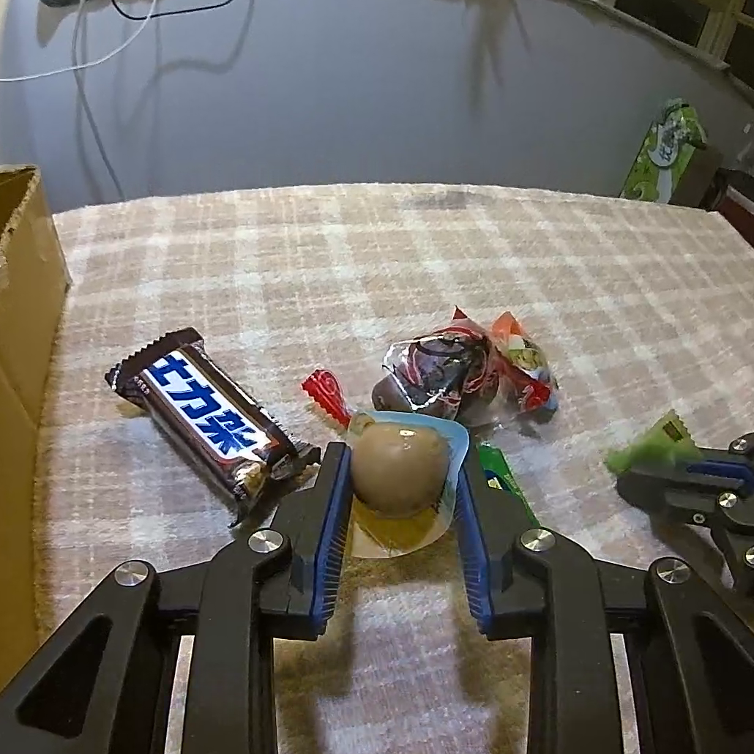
Measure the width of the round brown snack at 400,462 from the image. 24 millimetres
How far into the scene is the green packet at 493,452, counting from the camera? 159 millimetres
The round brown snack at 400,462 — depth? 105 millimetres
